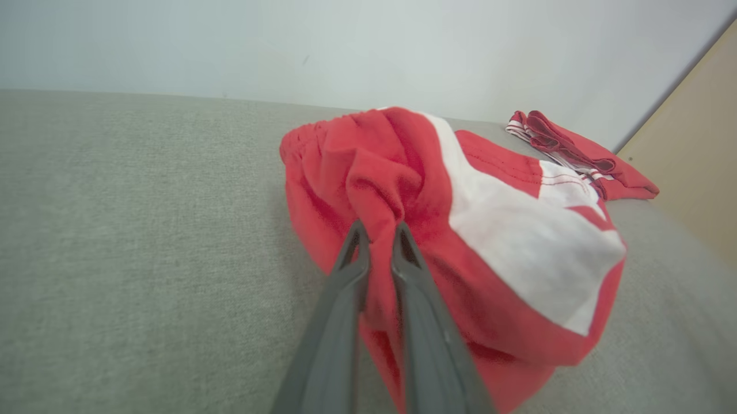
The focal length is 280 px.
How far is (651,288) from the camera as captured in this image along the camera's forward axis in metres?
0.24

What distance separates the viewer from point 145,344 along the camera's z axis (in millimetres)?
105

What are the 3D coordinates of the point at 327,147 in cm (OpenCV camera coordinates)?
(-1.6, -2.9, 11.2)

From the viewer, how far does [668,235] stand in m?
0.34

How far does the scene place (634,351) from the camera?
0.598ft

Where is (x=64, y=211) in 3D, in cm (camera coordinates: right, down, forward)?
(-15.3, -0.4, 13.2)

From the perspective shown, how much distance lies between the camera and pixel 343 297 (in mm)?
70

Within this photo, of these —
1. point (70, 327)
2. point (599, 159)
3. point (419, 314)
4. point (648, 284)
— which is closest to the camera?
point (419, 314)

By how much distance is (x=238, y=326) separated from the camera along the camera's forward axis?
12.0cm

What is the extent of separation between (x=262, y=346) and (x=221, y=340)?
17mm

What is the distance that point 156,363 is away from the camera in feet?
0.34

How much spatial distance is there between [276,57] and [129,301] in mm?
419

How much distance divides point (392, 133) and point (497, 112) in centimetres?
68.8

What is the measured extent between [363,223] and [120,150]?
0.598 feet

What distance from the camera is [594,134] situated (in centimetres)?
91.3

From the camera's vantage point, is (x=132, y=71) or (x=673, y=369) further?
(x=132, y=71)

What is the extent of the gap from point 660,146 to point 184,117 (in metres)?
1.35

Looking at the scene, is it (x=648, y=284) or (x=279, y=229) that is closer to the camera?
(x=279, y=229)

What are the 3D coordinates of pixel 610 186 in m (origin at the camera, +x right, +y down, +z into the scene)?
(0.301, -0.041, 0.336)

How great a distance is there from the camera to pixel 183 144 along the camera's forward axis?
7.68 inches

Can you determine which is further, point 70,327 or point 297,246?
point 297,246

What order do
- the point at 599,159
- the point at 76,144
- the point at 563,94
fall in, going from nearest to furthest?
the point at 76,144 < the point at 599,159 < the point at 563,94

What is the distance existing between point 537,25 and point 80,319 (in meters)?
0.78
